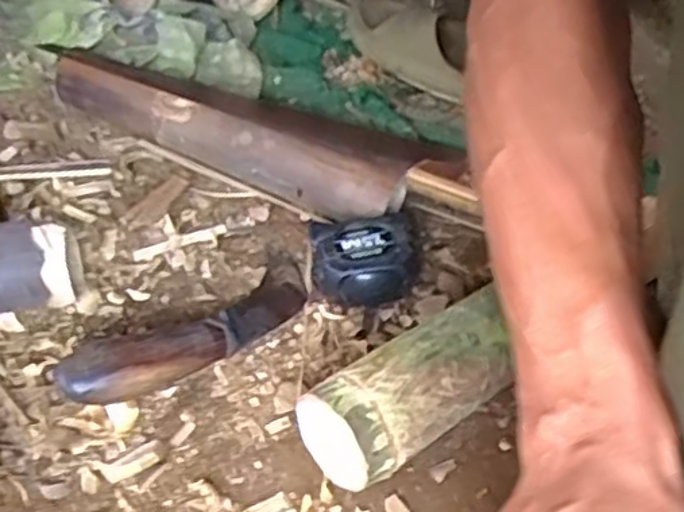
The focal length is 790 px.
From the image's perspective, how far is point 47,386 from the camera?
54.1 centimetres

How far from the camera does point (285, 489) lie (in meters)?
0.505

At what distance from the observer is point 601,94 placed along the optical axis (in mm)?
327

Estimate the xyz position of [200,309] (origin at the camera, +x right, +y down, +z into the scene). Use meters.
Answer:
(-0.110, 0.043, 0.612)

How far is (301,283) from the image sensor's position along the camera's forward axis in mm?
638

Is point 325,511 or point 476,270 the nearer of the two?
point 325,511

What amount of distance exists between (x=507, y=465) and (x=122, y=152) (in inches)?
17.28

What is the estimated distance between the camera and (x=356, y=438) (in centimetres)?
46.3

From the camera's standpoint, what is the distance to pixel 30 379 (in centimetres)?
55.0

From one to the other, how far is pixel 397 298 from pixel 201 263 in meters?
0.163

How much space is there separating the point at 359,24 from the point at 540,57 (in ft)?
1.942

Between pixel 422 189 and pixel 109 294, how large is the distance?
27.0 cm

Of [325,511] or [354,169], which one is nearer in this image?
[325,511]

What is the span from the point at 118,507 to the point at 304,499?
11.8 centimetres

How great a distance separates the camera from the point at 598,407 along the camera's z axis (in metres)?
0.286

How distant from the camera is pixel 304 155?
67.7 cm

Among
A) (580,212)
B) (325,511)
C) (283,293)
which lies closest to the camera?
(580,212)

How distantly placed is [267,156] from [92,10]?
0.285 m

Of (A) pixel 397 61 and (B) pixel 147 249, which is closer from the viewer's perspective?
(B) pixel 147 249

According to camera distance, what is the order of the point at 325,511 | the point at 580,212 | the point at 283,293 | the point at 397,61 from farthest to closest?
the point at 397,61 → the point at 283,293 → the point at 325,511 → the point at 580,212

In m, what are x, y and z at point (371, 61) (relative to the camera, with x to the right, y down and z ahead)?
(0.032, -0.207, 0.893)

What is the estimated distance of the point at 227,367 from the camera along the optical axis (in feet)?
1.864

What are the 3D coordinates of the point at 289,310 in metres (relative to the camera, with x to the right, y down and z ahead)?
(-0.041, 0.044, 0.615)
